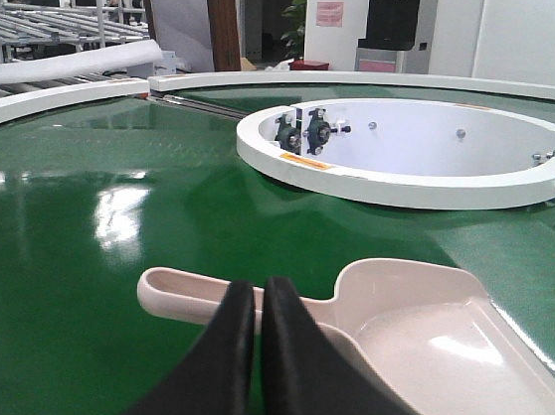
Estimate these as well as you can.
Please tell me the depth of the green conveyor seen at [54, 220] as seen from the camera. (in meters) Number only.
0.57

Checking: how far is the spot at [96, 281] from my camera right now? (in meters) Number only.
0.45

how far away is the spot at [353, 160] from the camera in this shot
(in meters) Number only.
1.17

